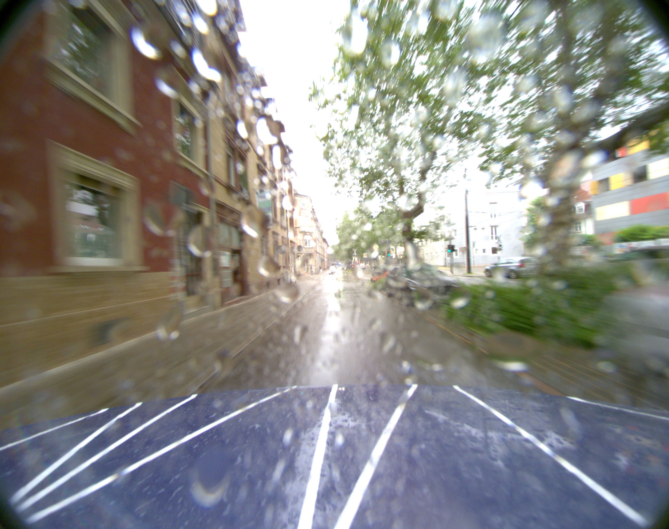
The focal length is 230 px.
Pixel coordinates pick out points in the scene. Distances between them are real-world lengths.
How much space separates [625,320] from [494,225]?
151ft

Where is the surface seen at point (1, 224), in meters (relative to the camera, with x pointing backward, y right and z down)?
(-3.11, -4.42, -0.56)

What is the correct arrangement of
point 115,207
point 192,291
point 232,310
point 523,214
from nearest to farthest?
point 115,207 < point 192,291 < point 232,310 < point 523,214

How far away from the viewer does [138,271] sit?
5.20 meters

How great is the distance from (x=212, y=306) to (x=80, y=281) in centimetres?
428

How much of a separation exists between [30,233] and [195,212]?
4.22 meters

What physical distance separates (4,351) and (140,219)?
10.3ft

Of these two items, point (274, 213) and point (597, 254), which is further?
point (597, 254)

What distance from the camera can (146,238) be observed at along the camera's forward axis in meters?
5.46

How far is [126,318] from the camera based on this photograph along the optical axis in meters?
4.81

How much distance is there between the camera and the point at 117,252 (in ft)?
15.9

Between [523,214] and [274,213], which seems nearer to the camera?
[274,213]

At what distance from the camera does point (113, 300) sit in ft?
15.1

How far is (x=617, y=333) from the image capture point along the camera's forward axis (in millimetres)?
3900

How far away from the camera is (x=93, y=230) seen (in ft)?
16.1

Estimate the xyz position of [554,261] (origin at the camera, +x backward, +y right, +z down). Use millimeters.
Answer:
(-4696, 4376, -113)

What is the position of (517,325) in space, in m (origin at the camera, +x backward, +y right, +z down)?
(-4.22, 3.26, 1.05)

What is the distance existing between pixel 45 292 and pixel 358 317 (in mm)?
7609

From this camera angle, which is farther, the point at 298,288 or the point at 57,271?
the point at 298,288

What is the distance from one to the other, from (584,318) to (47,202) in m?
9.08

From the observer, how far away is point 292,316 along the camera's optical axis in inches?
328

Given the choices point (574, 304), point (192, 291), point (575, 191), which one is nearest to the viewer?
point (574, 304)

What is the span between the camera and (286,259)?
20.6 m
